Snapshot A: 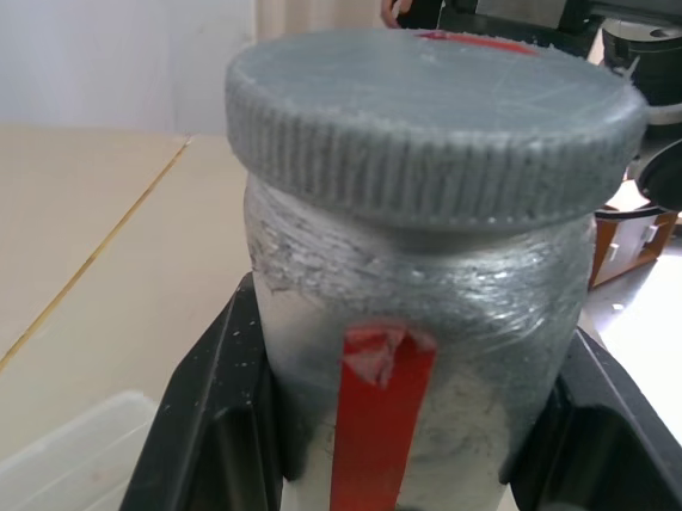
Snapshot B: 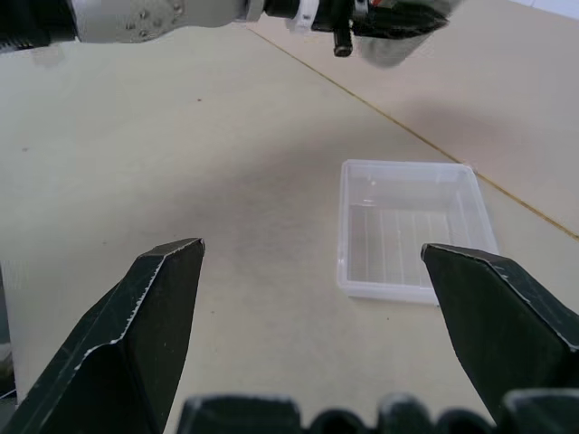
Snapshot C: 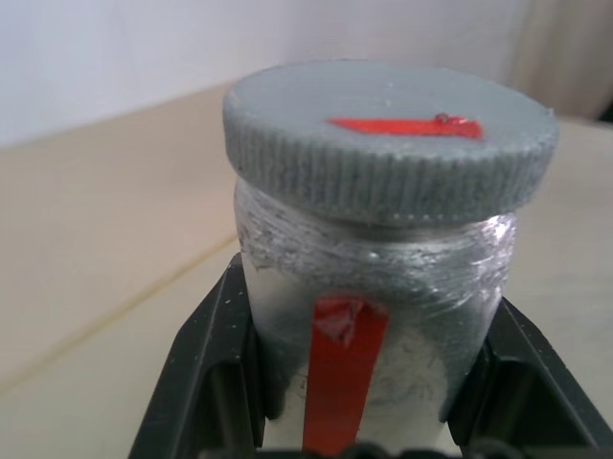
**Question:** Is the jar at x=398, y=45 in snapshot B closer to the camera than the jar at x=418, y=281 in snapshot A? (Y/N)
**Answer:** N.

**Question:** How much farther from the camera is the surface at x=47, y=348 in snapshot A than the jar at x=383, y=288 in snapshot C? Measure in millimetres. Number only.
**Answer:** 247

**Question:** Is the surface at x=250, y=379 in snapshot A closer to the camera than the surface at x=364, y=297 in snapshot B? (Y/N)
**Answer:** Y.

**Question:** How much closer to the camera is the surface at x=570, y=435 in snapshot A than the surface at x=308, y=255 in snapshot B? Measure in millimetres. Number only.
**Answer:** 221

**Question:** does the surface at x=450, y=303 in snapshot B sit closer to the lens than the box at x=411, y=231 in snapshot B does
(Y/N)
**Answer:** Y.

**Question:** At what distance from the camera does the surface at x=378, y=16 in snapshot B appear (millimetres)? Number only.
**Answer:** 258

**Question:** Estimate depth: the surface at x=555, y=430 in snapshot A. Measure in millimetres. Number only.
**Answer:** 64

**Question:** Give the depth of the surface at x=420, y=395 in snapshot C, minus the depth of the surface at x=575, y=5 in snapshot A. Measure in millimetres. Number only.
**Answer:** -23

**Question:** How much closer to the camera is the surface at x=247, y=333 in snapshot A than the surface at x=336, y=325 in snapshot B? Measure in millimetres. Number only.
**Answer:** 176

